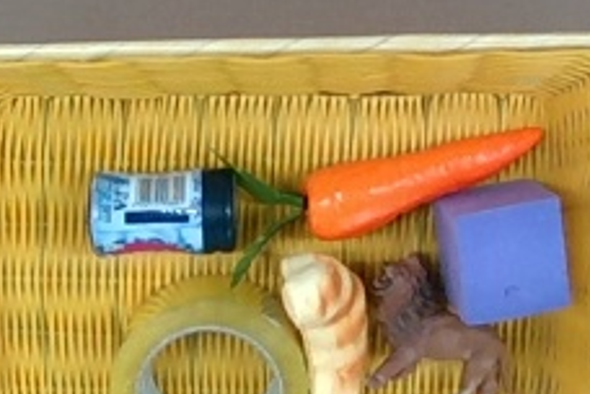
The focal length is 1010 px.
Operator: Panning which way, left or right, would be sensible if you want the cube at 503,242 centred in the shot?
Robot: Right
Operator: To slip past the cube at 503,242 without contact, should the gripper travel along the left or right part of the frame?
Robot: Left
